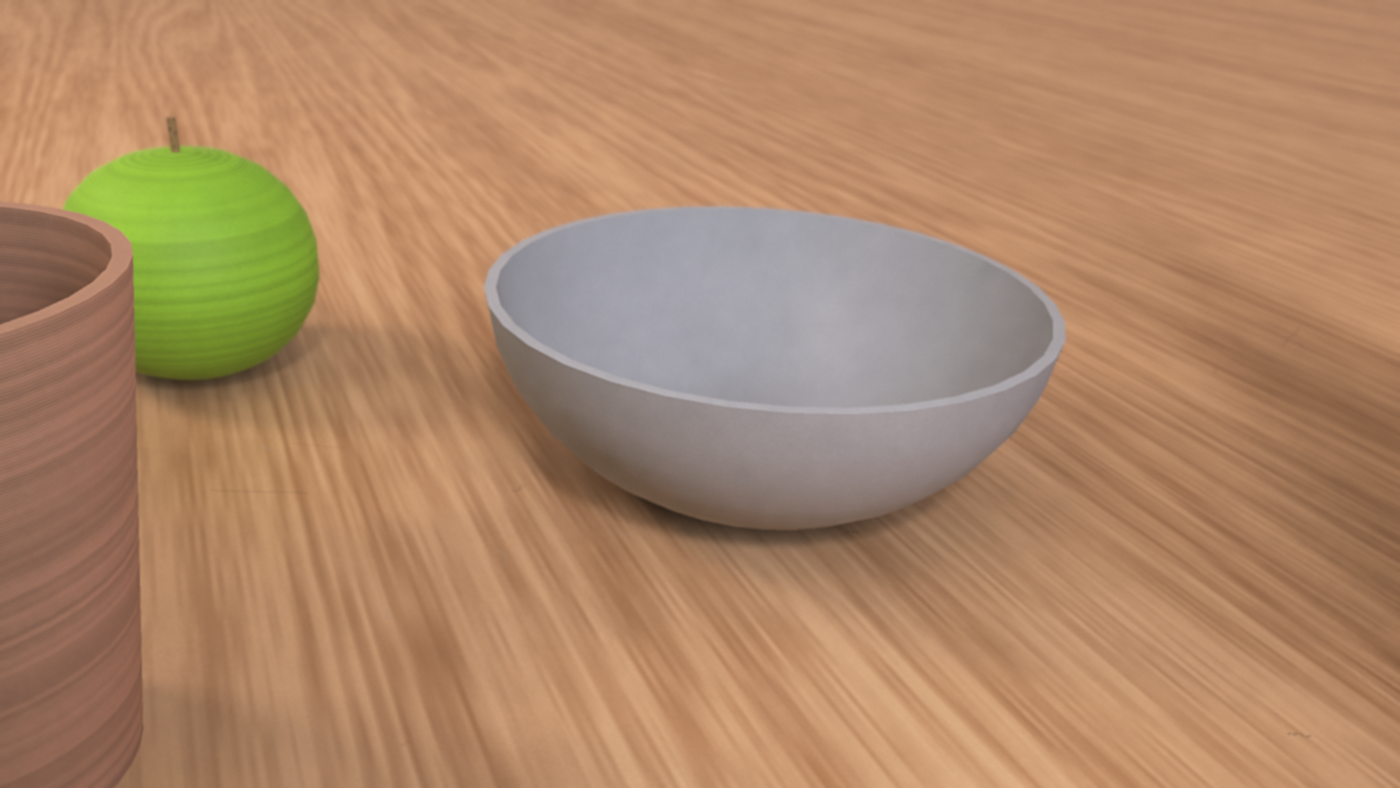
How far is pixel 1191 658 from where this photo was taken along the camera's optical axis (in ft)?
0.850

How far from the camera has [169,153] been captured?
336 mm

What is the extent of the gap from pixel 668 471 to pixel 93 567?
0.117m

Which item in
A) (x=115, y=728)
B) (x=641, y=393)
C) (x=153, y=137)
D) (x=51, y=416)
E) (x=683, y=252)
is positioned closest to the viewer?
(x=51, y=416)

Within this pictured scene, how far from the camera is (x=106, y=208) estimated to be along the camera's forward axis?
0.318 meters

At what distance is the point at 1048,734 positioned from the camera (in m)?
0.233

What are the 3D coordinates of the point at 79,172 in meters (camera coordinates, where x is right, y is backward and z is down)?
(-0.306, -0.558, -0.109)

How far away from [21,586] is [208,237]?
172 millimetres

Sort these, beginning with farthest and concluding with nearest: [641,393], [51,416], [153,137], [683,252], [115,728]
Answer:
[153,137]
[683,252]
[641,393]
[115,728]
[51,416]

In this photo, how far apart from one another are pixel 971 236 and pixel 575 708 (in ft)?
1.252

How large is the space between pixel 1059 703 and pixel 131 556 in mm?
185

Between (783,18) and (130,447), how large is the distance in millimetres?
1178

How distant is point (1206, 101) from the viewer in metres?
0.939

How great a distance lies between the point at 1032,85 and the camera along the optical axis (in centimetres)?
96.0

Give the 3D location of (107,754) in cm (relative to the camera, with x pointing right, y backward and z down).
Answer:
(-10.5, -20.0, 6.4)

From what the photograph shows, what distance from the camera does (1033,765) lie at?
0.225 m

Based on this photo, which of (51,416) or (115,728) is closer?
(51,416)

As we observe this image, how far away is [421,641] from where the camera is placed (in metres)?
0.248

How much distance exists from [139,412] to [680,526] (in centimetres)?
16.8

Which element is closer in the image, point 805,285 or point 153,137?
point 805,285

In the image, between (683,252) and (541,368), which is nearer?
(541,368)

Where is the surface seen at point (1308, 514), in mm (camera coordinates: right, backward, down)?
(173, -323, 34)

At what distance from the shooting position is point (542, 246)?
0.335 m
